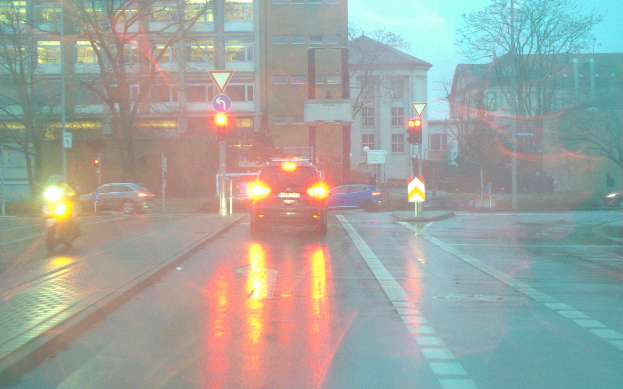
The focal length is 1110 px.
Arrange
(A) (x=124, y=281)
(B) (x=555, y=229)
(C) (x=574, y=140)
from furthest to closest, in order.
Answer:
(B) (x=555, y=229) → (C) (x=574, y=140) → (A) (x=124, y=281)

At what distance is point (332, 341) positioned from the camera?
1364 inches

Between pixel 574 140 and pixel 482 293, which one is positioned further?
pixel 482 293

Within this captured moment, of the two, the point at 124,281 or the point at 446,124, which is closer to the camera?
the point at 124,281

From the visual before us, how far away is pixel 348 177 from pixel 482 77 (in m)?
5.15

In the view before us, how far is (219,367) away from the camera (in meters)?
34.8

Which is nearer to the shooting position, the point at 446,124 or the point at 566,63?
the point at 566,63

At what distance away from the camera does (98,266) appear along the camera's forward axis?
621 inches

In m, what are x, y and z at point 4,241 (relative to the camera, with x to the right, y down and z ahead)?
(-2.19, 0.36, 7.99)

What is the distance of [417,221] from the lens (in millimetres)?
34658

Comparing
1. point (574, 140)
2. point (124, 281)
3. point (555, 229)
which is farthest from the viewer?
point (555, 229)

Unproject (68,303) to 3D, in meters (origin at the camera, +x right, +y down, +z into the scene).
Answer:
(-2.45, 1.14, 11.30)

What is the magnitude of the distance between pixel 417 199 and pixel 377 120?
2.76m

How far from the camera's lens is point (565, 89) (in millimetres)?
27970

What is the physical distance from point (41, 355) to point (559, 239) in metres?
21.0

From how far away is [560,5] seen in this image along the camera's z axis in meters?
27.6

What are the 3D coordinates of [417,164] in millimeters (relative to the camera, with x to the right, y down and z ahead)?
(3370, -816, 34653)

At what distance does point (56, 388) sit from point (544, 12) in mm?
22123

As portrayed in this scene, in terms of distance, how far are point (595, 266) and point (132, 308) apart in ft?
59.5

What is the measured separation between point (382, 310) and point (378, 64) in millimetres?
7640

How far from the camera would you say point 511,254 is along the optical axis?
3423 cm

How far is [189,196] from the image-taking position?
34.9m

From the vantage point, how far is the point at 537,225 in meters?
34.1
